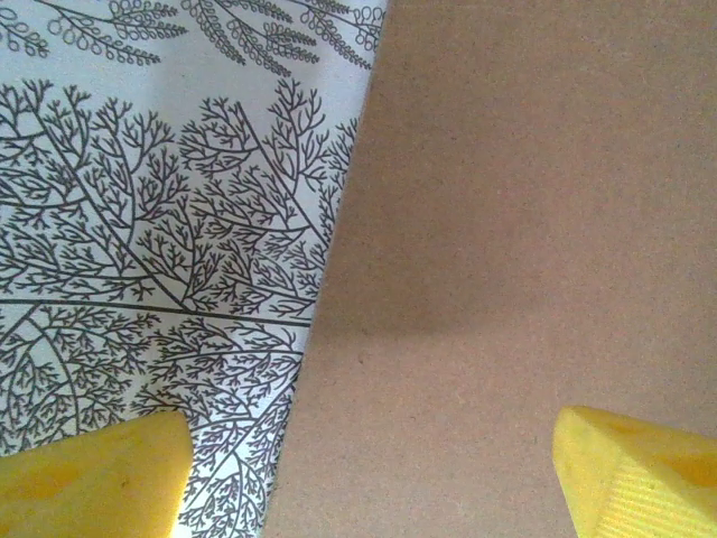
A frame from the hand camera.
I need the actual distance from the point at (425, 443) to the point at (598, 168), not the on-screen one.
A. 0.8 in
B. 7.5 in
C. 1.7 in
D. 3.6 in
D
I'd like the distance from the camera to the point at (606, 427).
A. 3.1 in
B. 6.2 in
A
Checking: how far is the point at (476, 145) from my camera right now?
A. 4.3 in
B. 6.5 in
A
